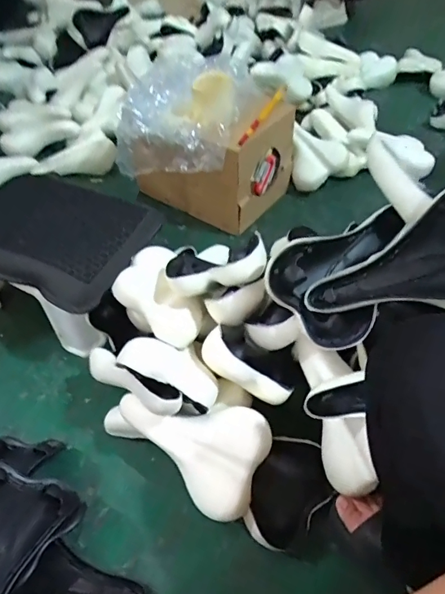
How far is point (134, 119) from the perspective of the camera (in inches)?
39.36

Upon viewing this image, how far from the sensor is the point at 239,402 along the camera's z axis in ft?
2.36

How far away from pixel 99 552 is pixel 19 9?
2.12m

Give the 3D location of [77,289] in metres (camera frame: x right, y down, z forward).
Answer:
(-0.240, -0.013, 0.725)

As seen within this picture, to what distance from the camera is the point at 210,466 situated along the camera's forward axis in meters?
0.64

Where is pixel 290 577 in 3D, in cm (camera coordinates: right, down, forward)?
(9.7, 39.7, 62.0)

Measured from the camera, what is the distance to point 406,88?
138.6 centimetres

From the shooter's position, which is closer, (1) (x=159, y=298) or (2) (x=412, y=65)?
(1) (x=159, y=298)

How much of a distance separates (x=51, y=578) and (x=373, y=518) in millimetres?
457

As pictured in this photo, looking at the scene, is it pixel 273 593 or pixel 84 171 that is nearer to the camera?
pixel 273 593

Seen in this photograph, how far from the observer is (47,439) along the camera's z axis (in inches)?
30.52

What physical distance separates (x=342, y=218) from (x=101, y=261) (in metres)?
0.66

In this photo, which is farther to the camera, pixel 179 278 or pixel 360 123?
pixel 360 123

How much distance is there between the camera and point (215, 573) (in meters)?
0.63

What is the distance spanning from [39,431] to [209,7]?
169.7 centimetres

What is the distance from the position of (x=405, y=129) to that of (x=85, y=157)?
39.67 inches

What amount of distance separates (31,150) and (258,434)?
44.77 inches

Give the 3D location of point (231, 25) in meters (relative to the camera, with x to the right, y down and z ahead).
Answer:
(0.034, -0.980, 1.579)

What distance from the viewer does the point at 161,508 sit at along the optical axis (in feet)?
2.26

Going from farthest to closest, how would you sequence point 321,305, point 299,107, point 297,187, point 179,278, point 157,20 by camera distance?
point 157,20 → point 299,107 → point 297,187 → point 179,278 → point 321,305

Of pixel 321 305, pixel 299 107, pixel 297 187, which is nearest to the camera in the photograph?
pixel 321 305

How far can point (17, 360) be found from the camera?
0.87 m

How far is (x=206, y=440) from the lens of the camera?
64.4cm
